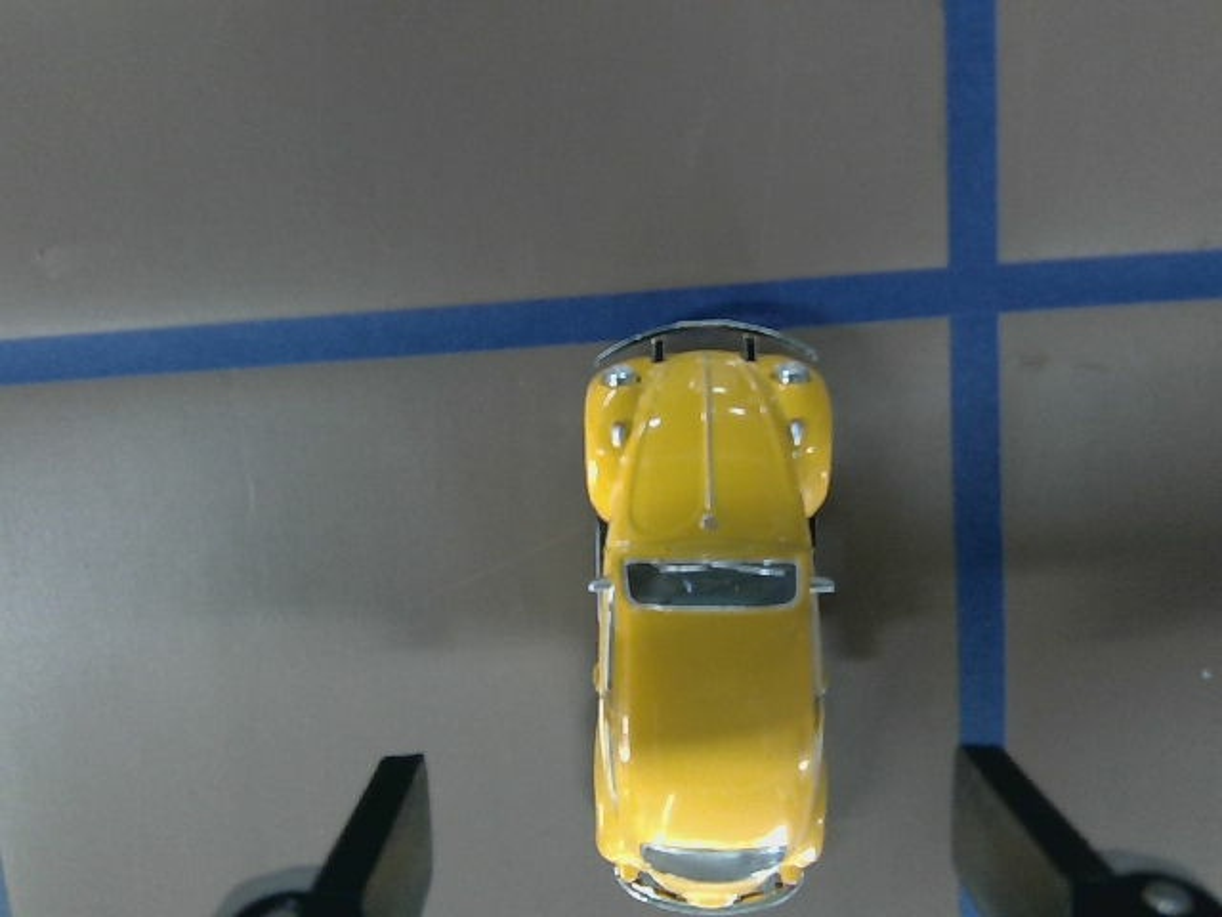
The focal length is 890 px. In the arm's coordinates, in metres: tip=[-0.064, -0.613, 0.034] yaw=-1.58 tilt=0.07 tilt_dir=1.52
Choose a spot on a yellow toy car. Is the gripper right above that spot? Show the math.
Yellow toy car: pixel (707, 411)
Spot straight below the gripper: (684, 779)
Offset right in the image ~ 0.005 m
Offset up in the image ~ 0.066 m
Image right, in the arm's axes = (cos(yaw), sin(yaw)) = (cos(-1.58), sin(-1.58)) = (-0.009, -1.000)
Image up, in the arm's axes = (-sin(yaw), cos(yaw)) = (1.000, -0.009)
Move = offset right * image right + offset up * image up = 0.005 * (-0.009, -1.000) + 0.066 * (1.000, -0.009) = (0.066, -0.006) m
Goal = tip + move = (-0.064, -0.613) + (0.066, -0.006) = (0.002, -0.619) m
Distance to move = sqrt(0.066**2 + (-0.006)**2) = 0.066 m
Lined up (within 0.02 m)? 0.066 >= 0.02, so no
